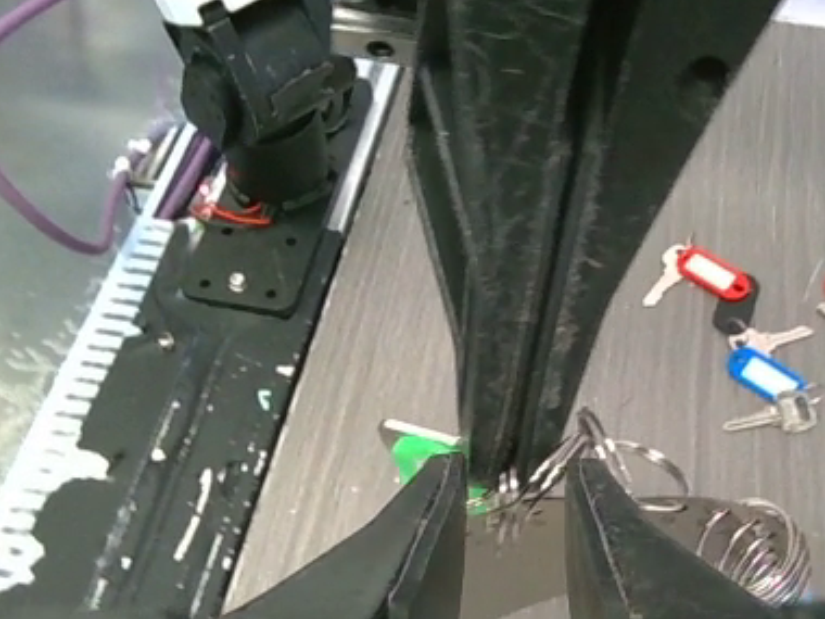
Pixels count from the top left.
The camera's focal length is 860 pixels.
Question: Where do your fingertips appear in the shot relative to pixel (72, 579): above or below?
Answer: above

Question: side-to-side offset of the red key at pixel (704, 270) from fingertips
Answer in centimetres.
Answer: 11.2 cm right

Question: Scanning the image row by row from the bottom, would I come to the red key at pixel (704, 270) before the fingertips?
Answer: no

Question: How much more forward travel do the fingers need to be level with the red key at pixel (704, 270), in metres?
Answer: 0.307 m

